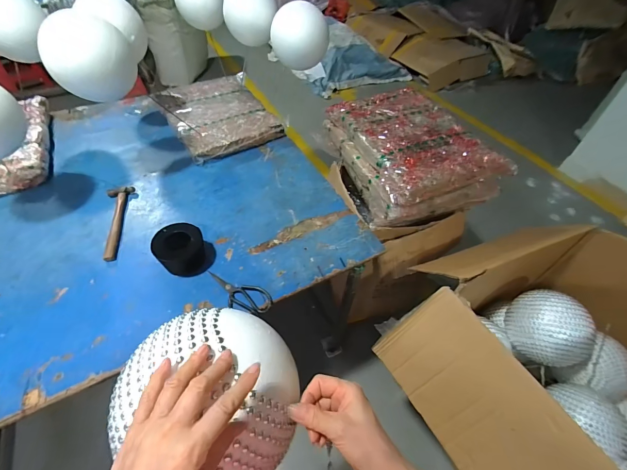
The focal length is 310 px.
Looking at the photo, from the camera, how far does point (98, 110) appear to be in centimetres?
134.3

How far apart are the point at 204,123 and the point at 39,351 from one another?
2.853 ft

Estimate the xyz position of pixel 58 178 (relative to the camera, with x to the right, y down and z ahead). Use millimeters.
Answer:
(-845, -187, 1027)

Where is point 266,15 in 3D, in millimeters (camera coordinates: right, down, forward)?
(-174, -819, 1155)

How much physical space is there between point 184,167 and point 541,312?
118.7cm

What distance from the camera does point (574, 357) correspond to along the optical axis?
84.0cm

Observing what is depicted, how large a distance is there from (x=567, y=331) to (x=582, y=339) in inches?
1.67

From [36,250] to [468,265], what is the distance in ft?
4.073

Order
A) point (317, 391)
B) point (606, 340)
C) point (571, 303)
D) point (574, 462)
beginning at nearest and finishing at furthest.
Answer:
point (317, 391) < point (574, 462) < point (571, 303) < point (606, 340)

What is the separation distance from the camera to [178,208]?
3.104 feet

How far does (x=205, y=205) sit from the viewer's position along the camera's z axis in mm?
950

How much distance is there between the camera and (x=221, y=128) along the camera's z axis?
1.169 meters

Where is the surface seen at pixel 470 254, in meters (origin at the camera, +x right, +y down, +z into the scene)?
(0.517, 0.065, 1.020)

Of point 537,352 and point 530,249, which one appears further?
point 530,249

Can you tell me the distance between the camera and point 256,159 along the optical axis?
3.704 ft

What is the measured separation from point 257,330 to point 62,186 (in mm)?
1034

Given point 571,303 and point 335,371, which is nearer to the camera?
point 571,303

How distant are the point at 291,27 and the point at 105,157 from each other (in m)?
0.803

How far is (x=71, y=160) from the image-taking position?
1091mm

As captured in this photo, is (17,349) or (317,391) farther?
(17,349)

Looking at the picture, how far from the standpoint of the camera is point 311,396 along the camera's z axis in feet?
1.091

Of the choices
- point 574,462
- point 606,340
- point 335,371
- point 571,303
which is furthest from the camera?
point 335,371

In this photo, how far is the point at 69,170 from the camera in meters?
1.045
